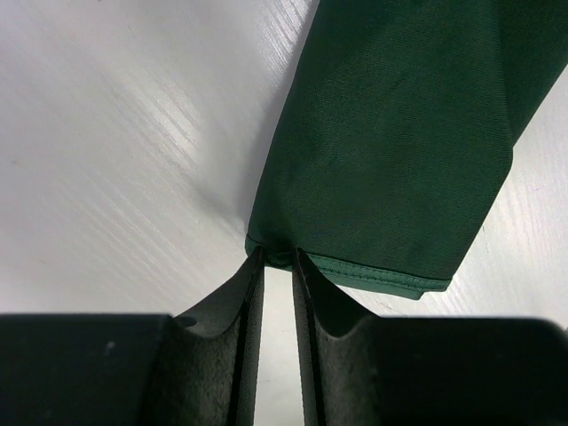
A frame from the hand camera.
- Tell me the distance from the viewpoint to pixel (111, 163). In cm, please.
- 14 centimeters
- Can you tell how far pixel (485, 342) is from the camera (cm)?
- 3 centimeters
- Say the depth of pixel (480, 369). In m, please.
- 0.03 meters
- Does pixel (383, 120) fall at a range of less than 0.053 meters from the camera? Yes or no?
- No
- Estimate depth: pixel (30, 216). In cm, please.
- 15 centimeters
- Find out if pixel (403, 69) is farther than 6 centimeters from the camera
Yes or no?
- Yes
